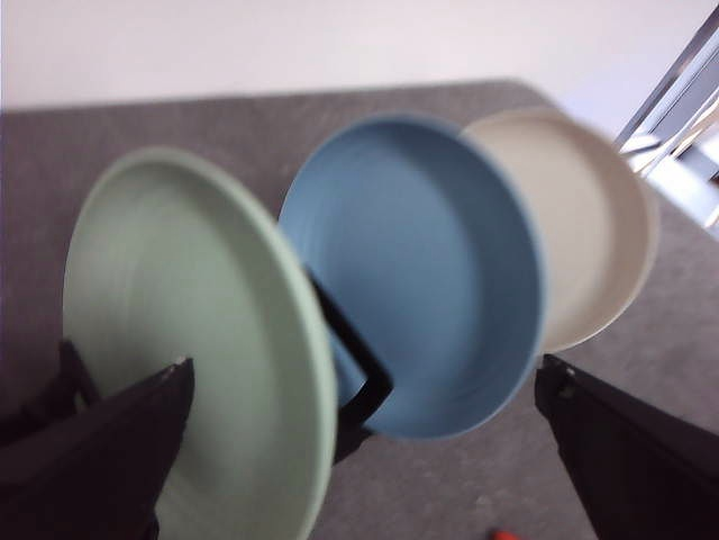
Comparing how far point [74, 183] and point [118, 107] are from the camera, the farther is point [118, 107].
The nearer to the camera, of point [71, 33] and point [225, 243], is point [225, 243].
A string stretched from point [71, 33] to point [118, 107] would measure 8.4 cm.
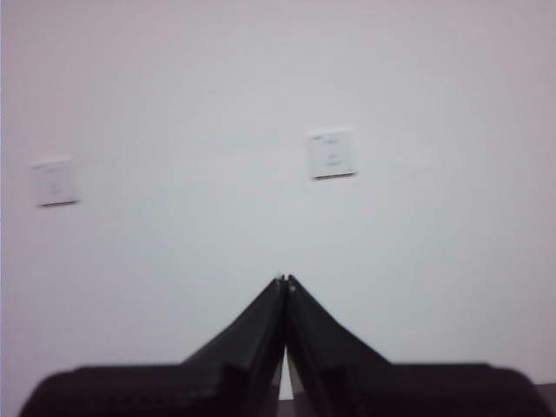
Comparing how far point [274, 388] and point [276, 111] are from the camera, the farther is point [276, 111].
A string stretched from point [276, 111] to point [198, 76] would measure 17.2 cm.
